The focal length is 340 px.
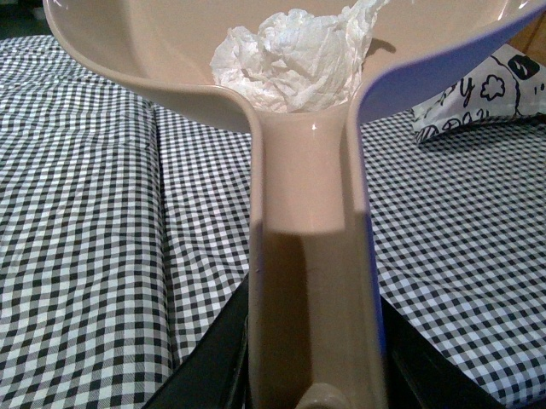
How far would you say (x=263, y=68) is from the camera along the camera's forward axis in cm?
15.0

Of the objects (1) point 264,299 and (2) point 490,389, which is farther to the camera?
(2) point 490,389

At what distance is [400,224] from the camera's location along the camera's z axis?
0.636m

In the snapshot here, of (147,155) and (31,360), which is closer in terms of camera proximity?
(31,360)

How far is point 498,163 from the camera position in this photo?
785 mm

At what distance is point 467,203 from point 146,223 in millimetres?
613

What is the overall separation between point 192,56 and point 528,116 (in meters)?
0.969

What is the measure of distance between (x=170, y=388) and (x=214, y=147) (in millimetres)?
802

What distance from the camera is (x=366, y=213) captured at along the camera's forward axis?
7.9cm

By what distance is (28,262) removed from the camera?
1.511 ft

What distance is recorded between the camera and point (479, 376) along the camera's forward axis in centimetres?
43.4

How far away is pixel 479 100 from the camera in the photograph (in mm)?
799

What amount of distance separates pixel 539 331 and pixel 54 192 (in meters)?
0.777

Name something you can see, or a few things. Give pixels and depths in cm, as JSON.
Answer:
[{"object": "dustpan handle", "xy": [311, 281], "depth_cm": 9.0}]

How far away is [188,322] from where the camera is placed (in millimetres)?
488

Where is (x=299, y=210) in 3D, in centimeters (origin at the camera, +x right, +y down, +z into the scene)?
(0.8, 0.0, 9.8)

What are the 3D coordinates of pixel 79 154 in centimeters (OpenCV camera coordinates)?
(-37.8, -10.6, 66.2)

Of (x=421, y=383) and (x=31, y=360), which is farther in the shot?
(x=31, y=360)
